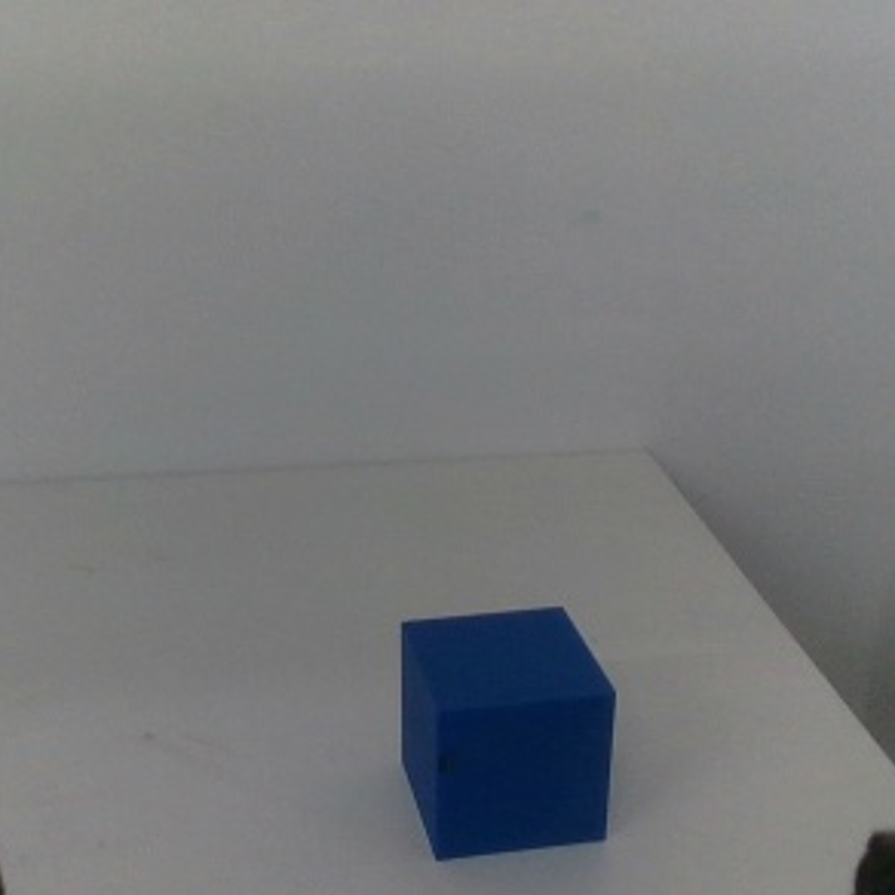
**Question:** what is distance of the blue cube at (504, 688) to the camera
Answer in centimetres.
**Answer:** 38.6

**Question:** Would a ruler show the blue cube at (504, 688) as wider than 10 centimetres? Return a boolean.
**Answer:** false

